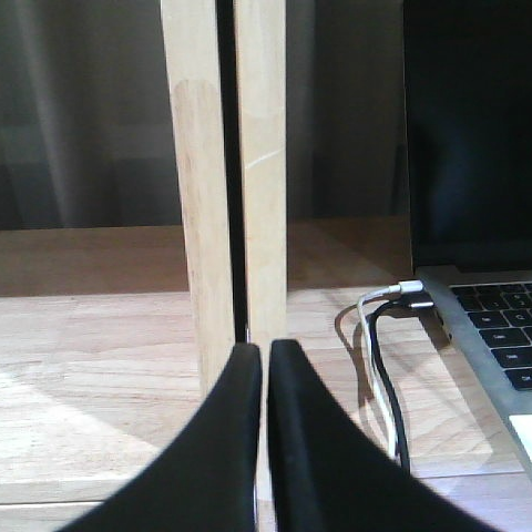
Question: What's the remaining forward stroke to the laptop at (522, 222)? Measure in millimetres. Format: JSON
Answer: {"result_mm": 315}

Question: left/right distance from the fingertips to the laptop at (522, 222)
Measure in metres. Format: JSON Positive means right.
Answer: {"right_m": 0.211}

